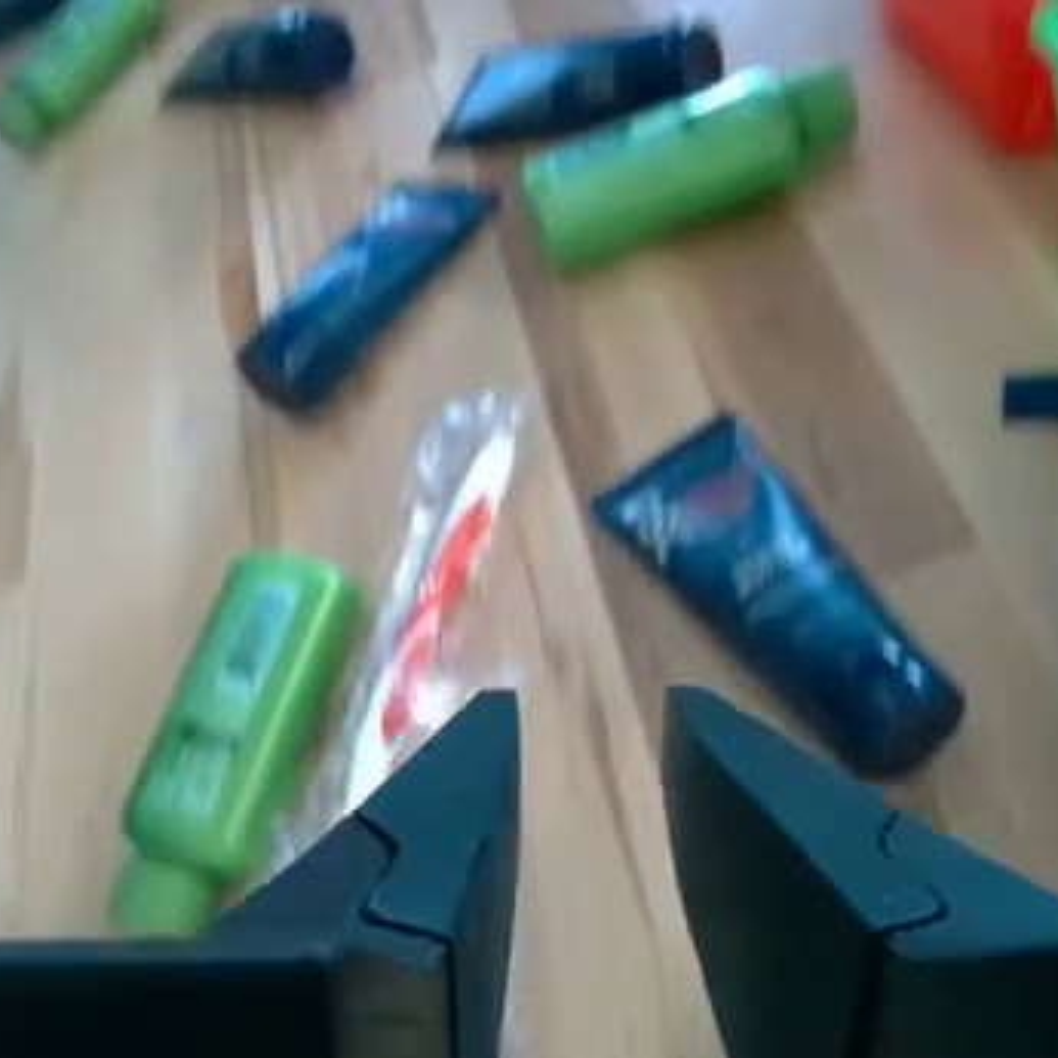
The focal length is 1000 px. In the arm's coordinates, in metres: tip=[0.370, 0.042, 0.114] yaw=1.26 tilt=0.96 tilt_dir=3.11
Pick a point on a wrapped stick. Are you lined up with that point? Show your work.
Wrapped stick: pixel (440, 553)
Where the gripper would land if lowered vertically: (769, 926)
Gap right in the image ≈ -0.070 m
Gap up in the image ≈ 0.095 m
Image right, in the arm's axes = (cos(yaw), sin(yaw)) = (cos(1.26), sin(1.26)) = (0.306, 0.952)
Image up, in the arm's axes = (-sin(yaw), cos(yaw)) = (-0.952, 0.306)
Move = gap right * image right + gap up * image up = -0.070 * (0.306, 0.952) + 0.095 * (-0.952, 0.306) = (-0.112, -0.038) m
Target = tip + move = (0.370, 0.042) + (-0.112, -0.038) = (0.258, 0.004) m
Distance to move = sqrt((-0.112)^2 + (-0.038)^2) = 0.118 m
Lined up (within 0.02 m)? 0.118 >= 0.02, so no
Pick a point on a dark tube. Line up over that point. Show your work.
Dark tube: pixel (774, 590)
Where the gripper would land if lowered vertically: (769, 926)
Gap right in the image ≈ 0.013 m
Gap up in the image ≈ 0.064 m
Image right, in the arm's axes = (cos(yaw), sin(yaw)) = (cos(1.26), sin(1.26)) = (0.306, 0.952)
Image up, in the arm's axes = (-sin(yaw), cos(yaw)) = (-0.952, 0.306)
Move = gap right * image right + gap up * image up = 0.013 * (0.306, 0.952) + 0.064 * (-0.952, 0.306) = (-0.057, 0.032) m
Target = tip + move = (0.370, 0.042) + (-0.057, 0.032) = (0.313, 0.074) m
Distance to move = sqrt((-0.057)^2 + 0.032^2) = 0.065 m
Lined up before moving (within 0.02 m)? 0.065 >= 0.02, so no
